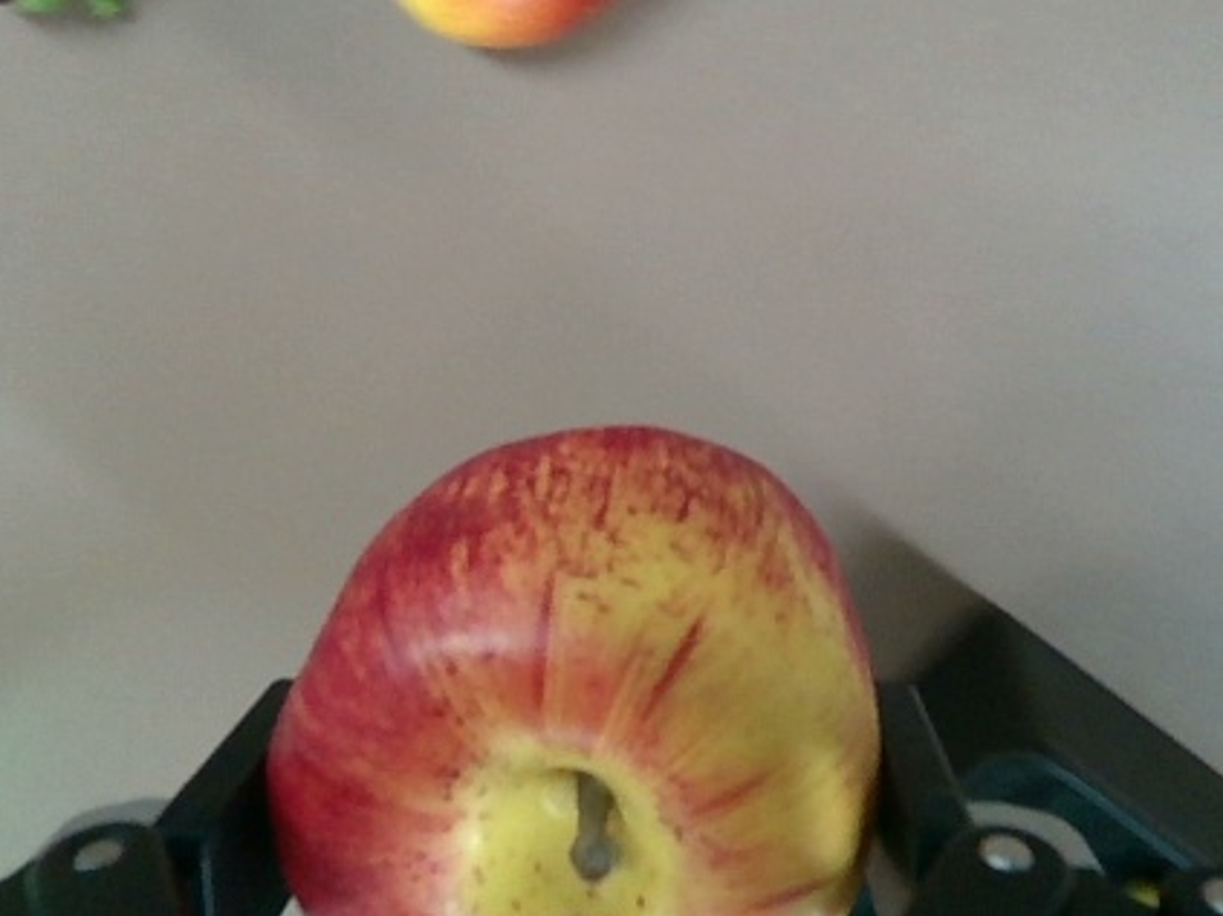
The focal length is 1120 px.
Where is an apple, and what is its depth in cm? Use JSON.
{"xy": [576, 755], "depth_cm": 11.0}
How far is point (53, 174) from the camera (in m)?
0.43
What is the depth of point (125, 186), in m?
0.43
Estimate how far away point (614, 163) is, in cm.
39.8
